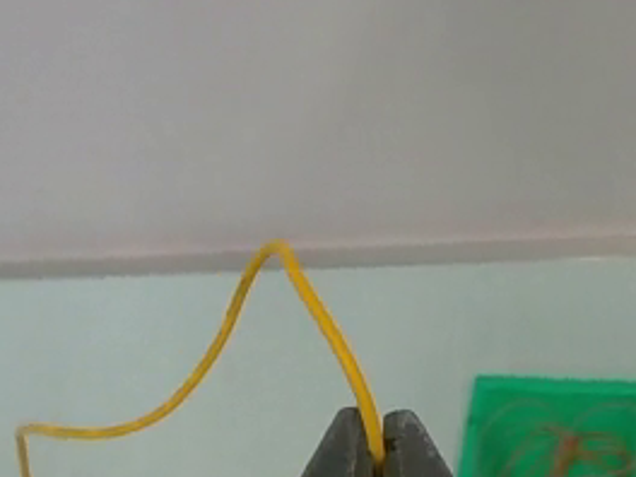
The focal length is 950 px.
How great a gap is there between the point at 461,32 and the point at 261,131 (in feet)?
0.637

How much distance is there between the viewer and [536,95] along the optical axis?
68.2 cm

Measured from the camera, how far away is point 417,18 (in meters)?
0.655

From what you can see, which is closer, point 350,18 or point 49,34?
point 350,18

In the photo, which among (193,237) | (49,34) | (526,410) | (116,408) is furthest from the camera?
(193,237)

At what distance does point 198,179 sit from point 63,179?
13.3cm

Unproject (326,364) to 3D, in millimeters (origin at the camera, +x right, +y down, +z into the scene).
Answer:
(8, 106, 780)

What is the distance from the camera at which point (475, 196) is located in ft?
2.550

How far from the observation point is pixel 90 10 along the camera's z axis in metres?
0.716

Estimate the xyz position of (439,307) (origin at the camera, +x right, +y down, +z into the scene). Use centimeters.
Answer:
(10.2, 5.8, 78.3)

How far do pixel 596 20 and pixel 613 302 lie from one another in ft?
0.745

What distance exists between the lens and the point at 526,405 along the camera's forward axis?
61.3cm

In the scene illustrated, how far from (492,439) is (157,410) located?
1.038ft

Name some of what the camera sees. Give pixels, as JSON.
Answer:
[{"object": "orange-yellow cable", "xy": [213, 352]}]

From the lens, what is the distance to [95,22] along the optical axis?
724mm

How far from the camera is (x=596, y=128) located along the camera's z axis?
693mm

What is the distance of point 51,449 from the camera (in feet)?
2.676
